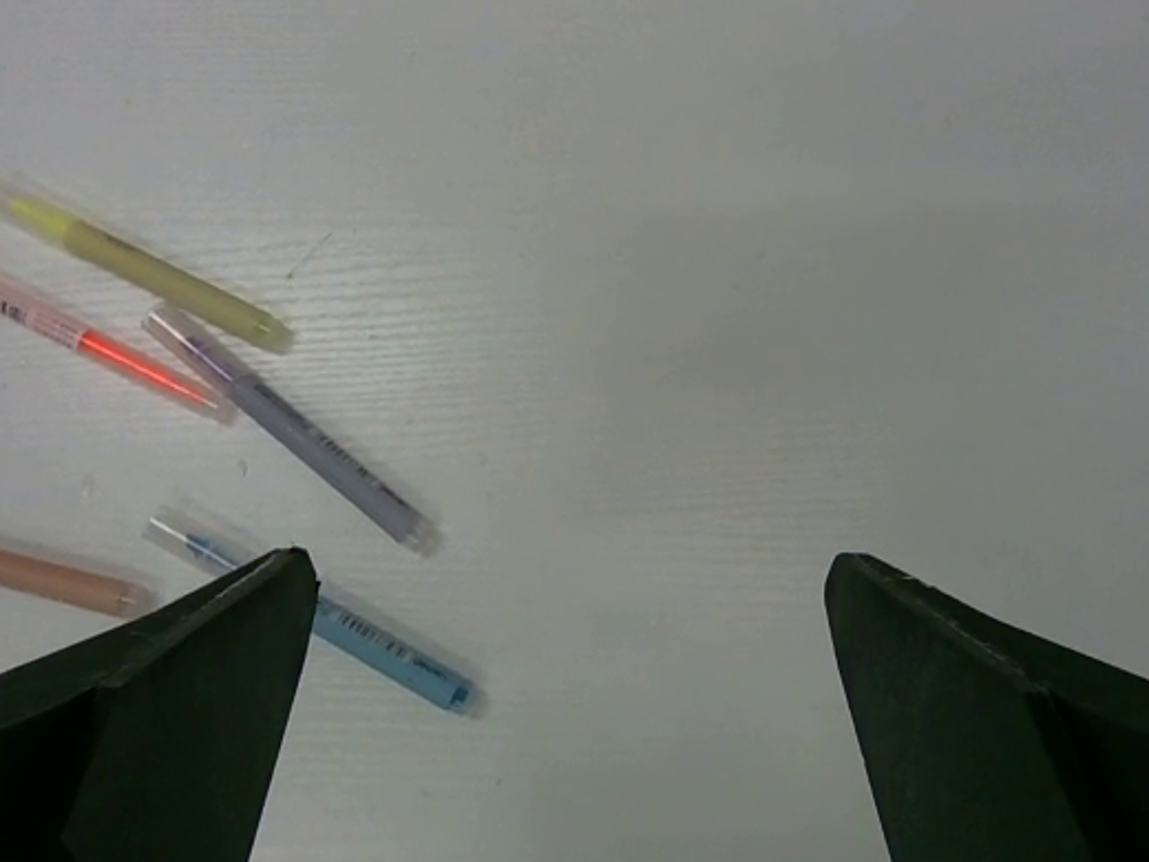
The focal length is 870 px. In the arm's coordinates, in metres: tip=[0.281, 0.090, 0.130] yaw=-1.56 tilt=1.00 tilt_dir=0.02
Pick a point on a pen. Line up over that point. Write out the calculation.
Pen: pixel (5, 197)
Spot straight below the gripper: (581, 575)
Gap right in the picture ~ -0.202 m
Gap up in the picture ~ 0.133 m
Picture right, in the arm's axes = (cos(yaw), sin(yaw)) = (cos(-1.56), sin(-1.56)) = (0.011, -1.000)
Picture up, in the arm's axes = (-sin(yaw), cos(yaw)) = (1.000, 0.011)
Move = gap right * picture right + gap up * picture up = -0.202 * (0.011, -1.000) + 0.133 * (1.000, 0.011) = (0.131, 0.203) m
Target = tip + move = (0.281, 0.090) + (0.131, 0.203) = (0.412, 0.293) m
Length of the move = sqrt(0.131**2 + 0.203**2) = 0.242 m
Lined up to begin with (within 0.02 m)? 0.242 >= 0.02, so no
